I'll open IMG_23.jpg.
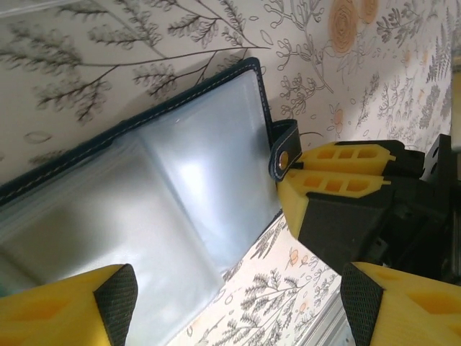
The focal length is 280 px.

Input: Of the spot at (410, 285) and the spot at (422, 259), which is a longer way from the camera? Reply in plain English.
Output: My answer is the spot at (422, 259).
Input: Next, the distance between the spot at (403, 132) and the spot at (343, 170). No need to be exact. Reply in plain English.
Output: 23 cm or so.
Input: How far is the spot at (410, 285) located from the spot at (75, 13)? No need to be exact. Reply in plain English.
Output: Straight line: 13 cm.
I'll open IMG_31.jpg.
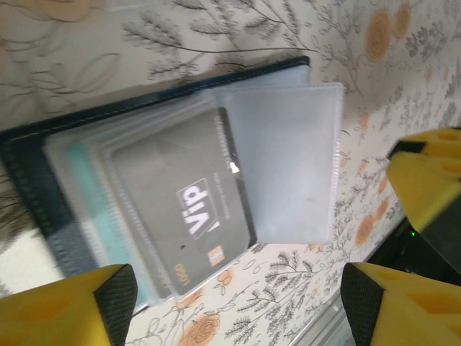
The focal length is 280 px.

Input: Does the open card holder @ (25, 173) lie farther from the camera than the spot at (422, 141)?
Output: no
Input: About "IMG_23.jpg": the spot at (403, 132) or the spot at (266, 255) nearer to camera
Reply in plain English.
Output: The spot at (266, 255) is the nearer one.
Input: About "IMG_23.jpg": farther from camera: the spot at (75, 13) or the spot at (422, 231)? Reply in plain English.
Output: The more distant is the spot at (422, 231).
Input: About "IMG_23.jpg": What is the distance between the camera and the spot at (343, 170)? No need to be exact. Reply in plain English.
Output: 16 cm.
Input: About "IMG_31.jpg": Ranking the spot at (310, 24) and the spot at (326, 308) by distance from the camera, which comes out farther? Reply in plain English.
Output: The spot at (326, 308) is deeper.
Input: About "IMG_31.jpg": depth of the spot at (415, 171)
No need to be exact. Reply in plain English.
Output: The depth is 15 cm.
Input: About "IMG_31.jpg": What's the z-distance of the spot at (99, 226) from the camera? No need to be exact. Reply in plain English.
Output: Roughly 11 cm from the viewpoint.
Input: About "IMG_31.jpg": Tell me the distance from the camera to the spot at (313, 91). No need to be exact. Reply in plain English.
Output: Roughly 13 cm.
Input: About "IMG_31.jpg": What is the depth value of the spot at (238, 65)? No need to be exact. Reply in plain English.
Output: Around 14 cm.
